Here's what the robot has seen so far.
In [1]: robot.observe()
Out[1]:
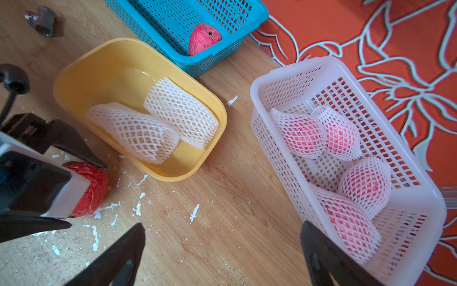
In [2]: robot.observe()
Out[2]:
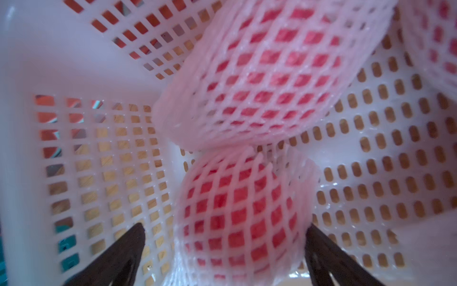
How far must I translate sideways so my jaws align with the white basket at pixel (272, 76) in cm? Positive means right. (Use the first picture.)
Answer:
8.5
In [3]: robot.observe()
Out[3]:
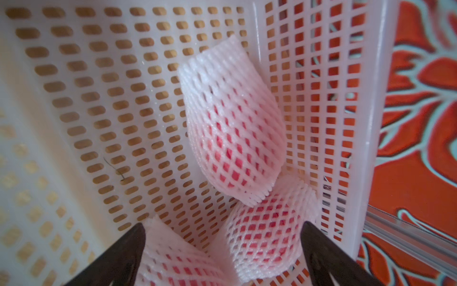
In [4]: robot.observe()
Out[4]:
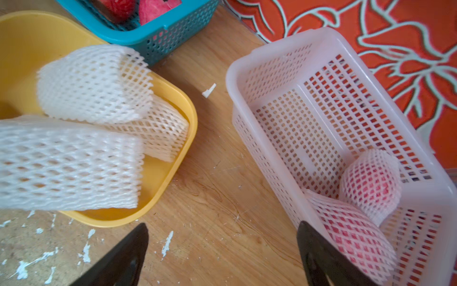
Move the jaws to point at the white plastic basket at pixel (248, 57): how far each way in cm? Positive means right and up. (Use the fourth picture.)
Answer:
[2.9, 8.4]
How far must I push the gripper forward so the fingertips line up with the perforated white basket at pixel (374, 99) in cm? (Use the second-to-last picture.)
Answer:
6.5
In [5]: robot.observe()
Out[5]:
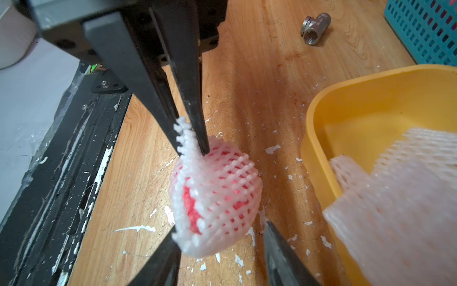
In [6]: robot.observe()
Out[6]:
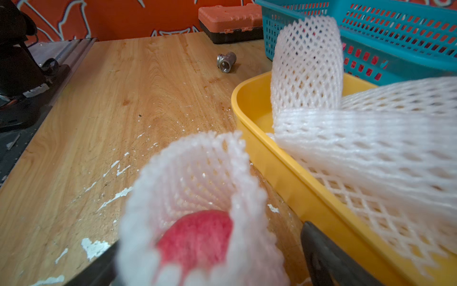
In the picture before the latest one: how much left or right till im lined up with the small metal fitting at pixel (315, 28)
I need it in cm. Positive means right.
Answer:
15.6
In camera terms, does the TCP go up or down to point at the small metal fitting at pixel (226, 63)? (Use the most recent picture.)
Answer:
up
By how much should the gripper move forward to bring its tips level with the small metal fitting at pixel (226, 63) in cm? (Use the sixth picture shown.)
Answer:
31.6
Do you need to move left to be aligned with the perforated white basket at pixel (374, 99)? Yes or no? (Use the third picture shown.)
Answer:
No.
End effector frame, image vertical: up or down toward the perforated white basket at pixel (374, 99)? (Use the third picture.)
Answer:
up
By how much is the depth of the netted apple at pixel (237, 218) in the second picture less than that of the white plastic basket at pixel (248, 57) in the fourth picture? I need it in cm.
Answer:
12.3
